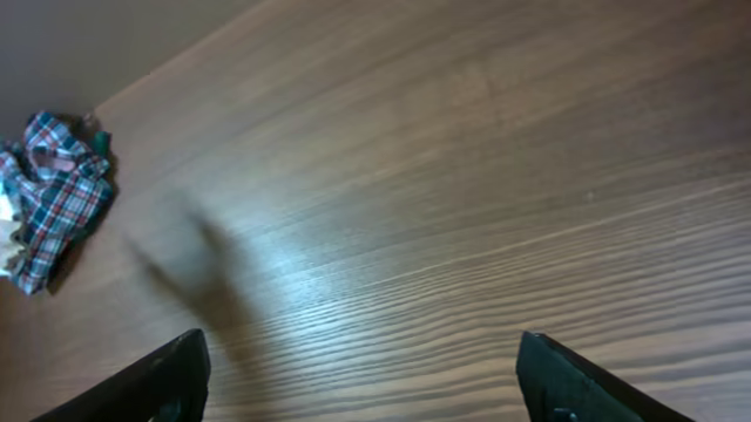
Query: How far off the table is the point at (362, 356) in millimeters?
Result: around 0 mm
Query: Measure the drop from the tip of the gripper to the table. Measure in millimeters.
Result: around 311 mm
